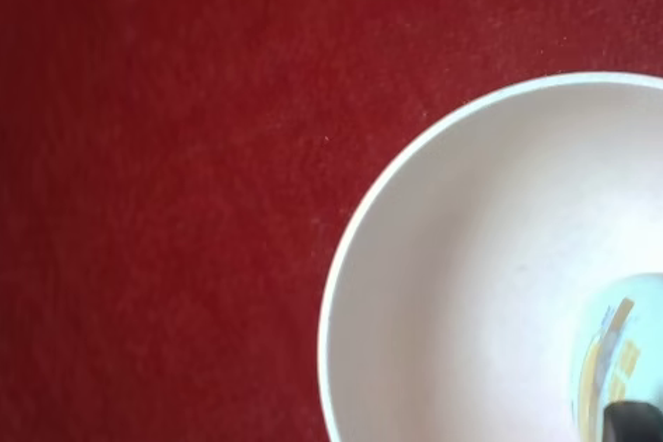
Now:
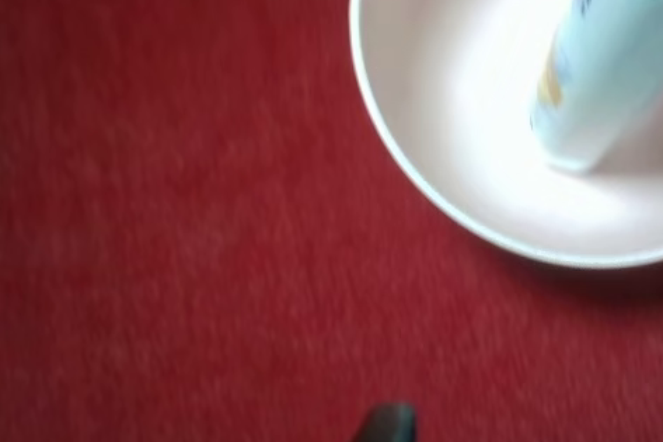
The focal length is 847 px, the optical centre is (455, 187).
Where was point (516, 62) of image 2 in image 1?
[555, 324]
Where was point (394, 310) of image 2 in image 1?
out of view
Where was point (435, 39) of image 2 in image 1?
[455, 331]
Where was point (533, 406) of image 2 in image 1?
out of view
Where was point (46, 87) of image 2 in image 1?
[108, 438]
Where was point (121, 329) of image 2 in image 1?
out of view
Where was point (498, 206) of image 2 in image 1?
out of view
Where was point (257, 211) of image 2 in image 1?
out of view
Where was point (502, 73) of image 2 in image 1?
[542, 340]
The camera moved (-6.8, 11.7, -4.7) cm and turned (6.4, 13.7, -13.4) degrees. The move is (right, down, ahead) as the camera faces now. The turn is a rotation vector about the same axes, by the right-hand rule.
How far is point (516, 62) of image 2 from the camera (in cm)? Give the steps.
Same point in image 1: (555, 324)
Lens distortion: small
With the camera's turn undone = (555, 324) rotated by (-6.4, -13.7, 13.4) degrees = (306, 420)
Disparity in y = 420 - 62 = 358 px
Pixels from centre = 420 - 187 = 233 px
Depth = (focal length * move down - pixels from centre * move ahead) / disparity = (847 * 11.7 - 233 * (-4.7)) / 358 = (9909.9 - (-1095.1)) / 358 = 11005 / 358 = 30.7 cm
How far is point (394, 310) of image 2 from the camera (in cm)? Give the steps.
Same point in image 1: out of view, so can't triangulate
Depth by eye: about 30.1 cm
